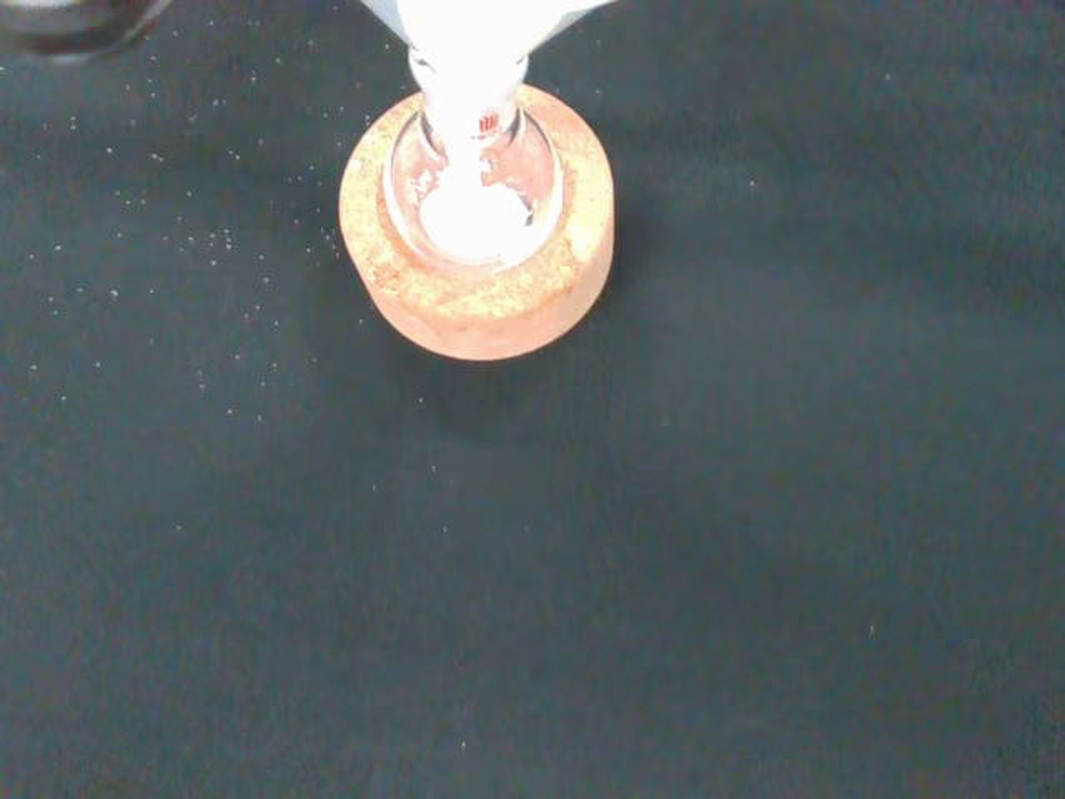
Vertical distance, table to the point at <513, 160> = 5.2cm
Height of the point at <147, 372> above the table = 0.0cm
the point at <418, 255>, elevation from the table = 3.1cm
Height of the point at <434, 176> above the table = 4.7cm
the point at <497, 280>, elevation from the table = 2.9cm
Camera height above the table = 28.3cm
